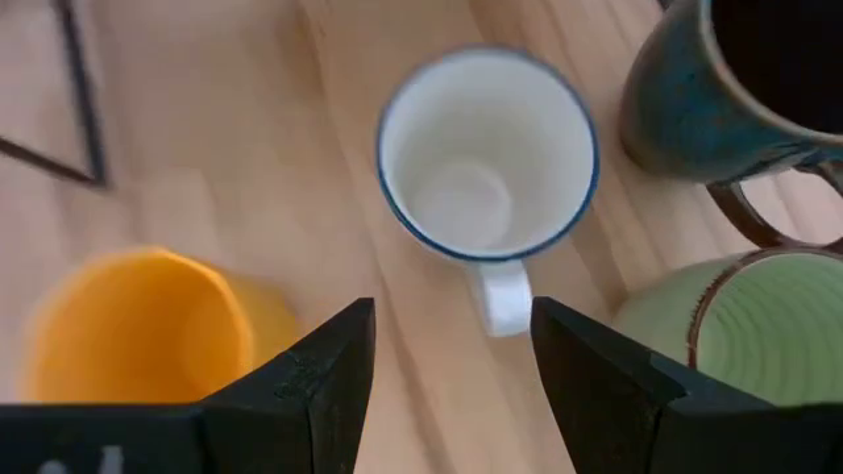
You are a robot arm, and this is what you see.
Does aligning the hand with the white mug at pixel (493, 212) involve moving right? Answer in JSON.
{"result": true}
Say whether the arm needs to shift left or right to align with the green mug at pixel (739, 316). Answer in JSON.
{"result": "right"}
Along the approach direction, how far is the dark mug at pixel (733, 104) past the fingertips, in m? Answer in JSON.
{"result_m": 0.076}
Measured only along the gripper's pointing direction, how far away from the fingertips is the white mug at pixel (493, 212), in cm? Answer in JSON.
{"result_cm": 15.7}
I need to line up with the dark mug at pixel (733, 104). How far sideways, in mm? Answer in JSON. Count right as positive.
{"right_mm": 112}
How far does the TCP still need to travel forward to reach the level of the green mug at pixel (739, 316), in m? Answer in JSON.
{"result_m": 0.096}
